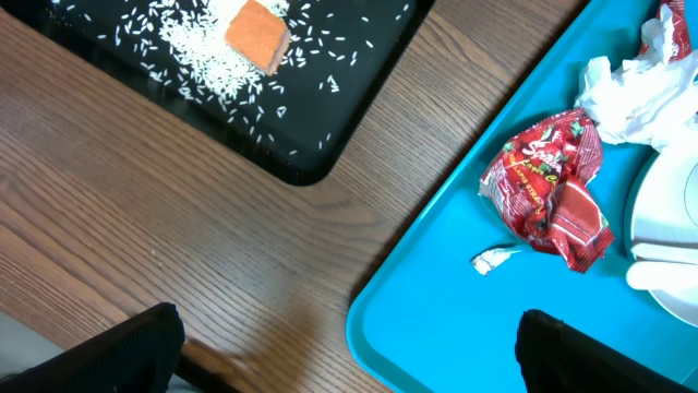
(1) Is the black tray @ (297, 153) beyond where the jaws end up after a 90 mm advance along their pointing direction? True or false?
Solution: true
(2) Is the white plate @ (665, 209) beyond where the jaws end up after a 89 mm advance along their pointing direction? True or false?
Solution: true
(3) Is the red wrapper @ (543, 167) beyond where the jaws end up after a 400 mm advance along their pointing direction? True or false?
Solution: false
(4) Right or left: which way to slide the gripper toward the black tray @ (297, 153)? Use a full sentence.
Solution: To bring the tool in line with the black tray @ (297, 153), nudge it left.
(5) Checking alignment with the red wrapper @ (543, 167): does the arm go left or right? Use a full sentence.
Solution: Measured against the claw, the red wrapper @ (543, 167) lies right.
